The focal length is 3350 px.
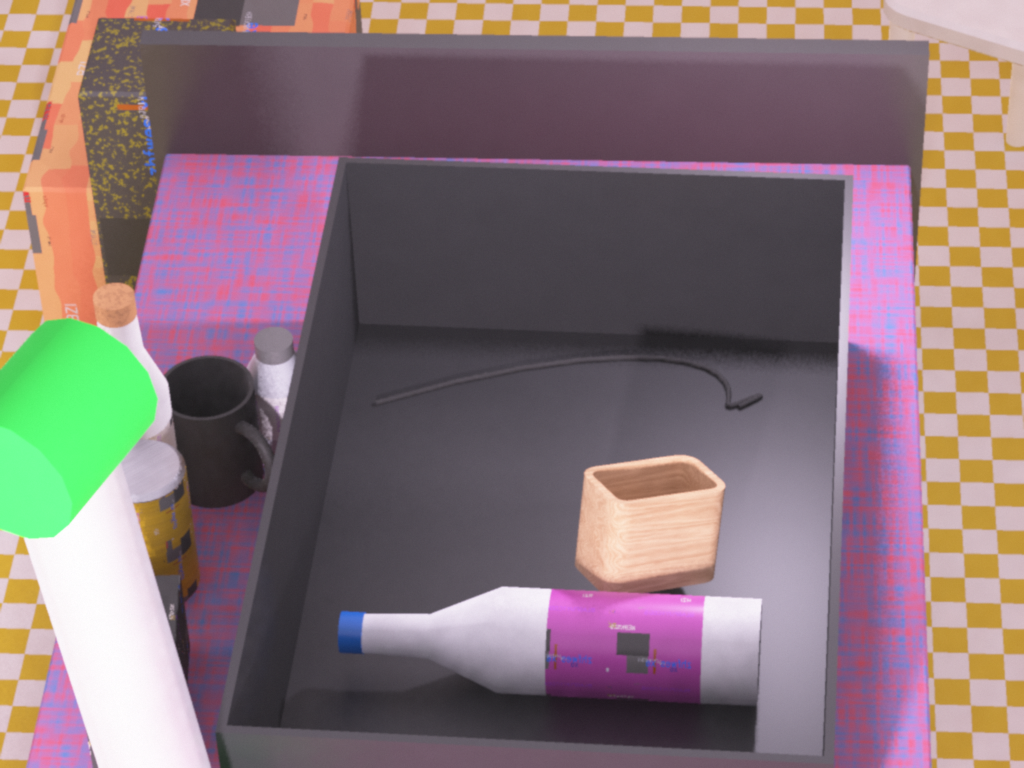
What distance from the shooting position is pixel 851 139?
283.9 cm

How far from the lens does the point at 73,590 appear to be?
1.97m

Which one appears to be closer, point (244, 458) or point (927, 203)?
point (244, 458)

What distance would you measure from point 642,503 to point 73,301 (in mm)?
1674

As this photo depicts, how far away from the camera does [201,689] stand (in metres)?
2.43

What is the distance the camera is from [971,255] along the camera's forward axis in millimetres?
4050

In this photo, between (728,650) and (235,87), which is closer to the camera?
(728,650)

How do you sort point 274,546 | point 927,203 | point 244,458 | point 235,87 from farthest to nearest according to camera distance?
point 927,203
point 235,87
point 244,458
point 274,546

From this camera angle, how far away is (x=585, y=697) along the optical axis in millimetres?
2393

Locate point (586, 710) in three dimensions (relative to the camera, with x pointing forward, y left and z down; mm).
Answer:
(2401, -53, 234)

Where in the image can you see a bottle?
(581, 644)

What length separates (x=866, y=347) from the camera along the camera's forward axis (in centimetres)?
268.4

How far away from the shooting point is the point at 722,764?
2.15m

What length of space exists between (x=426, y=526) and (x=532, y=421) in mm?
140

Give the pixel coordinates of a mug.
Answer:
(218, 430)

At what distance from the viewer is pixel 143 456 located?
2439 mm

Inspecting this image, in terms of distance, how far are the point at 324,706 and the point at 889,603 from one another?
424 mm

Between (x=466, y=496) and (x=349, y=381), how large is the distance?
6.47 inches

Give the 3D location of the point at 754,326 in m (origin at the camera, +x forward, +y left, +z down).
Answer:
(2.682, -0.194, -0.046)
